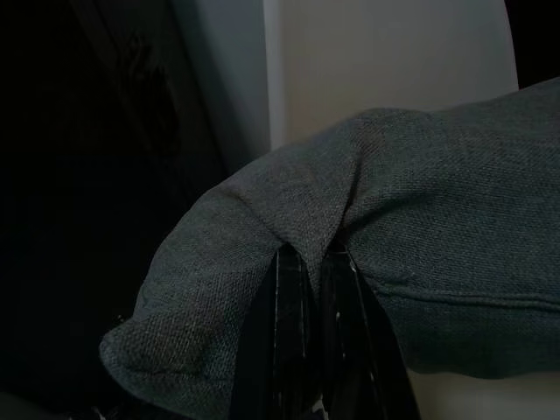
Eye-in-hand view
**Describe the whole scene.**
In a dimly lit setting, a dark gripper at the bottom pinches a piece of greyish fabric that bunches into folds. Behind the fabric is a pale, smooth surface, and the left side of the view is almost completely black.

**the surface at [167, 87] vs the surface at [528, 143], which is further away**
The surface at [167, 87].

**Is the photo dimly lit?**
Yes, it's quite dark.

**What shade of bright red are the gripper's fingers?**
They aren't red; they're black.

**In the actual world, the surface at [246, 293] is how far from the surface at [199, 240]? Use mm. Roughly is fine. Don't use digits.**
Twenty-five millimetres.

**How far into the scene is the grey cloth at [419, 262], counting from the camera? Use mm. Roughly is fine. Don't use digits.**
One hundred millimetres.

**How much depth separates the surface at [246, 293] from the surface at [496, 107]? Use mm. Roughly is fine. Don't use digits.**
Forty-four millimetres.

